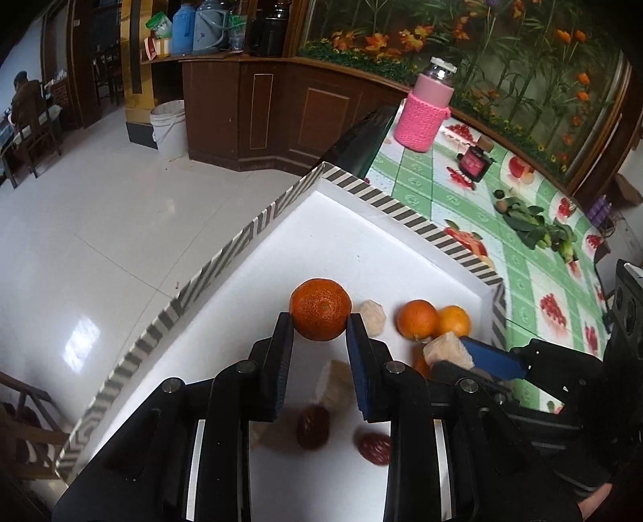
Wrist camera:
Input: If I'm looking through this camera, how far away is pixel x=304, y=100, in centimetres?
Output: It's roughly 112.8 centimetres from the lens.
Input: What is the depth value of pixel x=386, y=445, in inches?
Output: Its depth is about 4.5 inches.
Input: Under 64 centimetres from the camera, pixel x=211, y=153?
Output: no
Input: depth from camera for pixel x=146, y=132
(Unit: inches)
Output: Its depth is about 53.9 inches.
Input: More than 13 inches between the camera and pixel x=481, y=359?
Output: no
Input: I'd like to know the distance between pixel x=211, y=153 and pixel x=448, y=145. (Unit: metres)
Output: About 1.393 metres apart.
